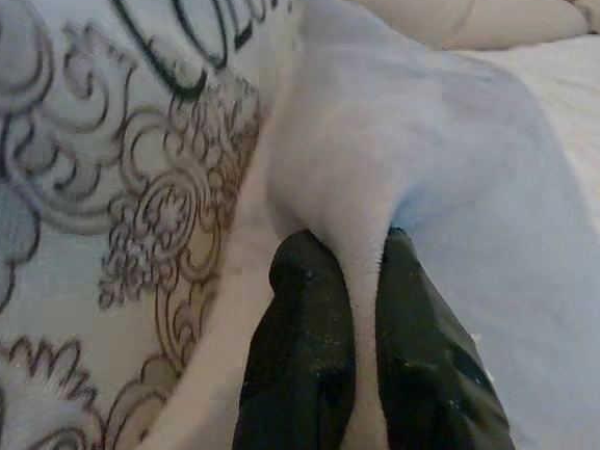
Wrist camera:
Input: Estimate the depth separation of the spot at x=515, y=309 relative to the spot at x=363, y=170. In m, please.
Output: 0.026 meters
Input: Out of the spot at x=530, y=41 and the spot at x=230, y=61, which one is the farther away?
Output: The spot at x=530, y=41
Input: How far does the camera sit from the spot at x=268, y=230 (m)?
Output: 0.138 meters
Input: depth of the spot at x=178, y=107
In m, please.
Output: 0.154 meters
Input: Camera-to-spot at x=128, y=65 range (m)?
Output: 0.132 meters
Input: Give an estimate of the distance between the spot at x=230, y=61 and the spot at x=178, y=107. In m, please.
Output: 0.057 meters
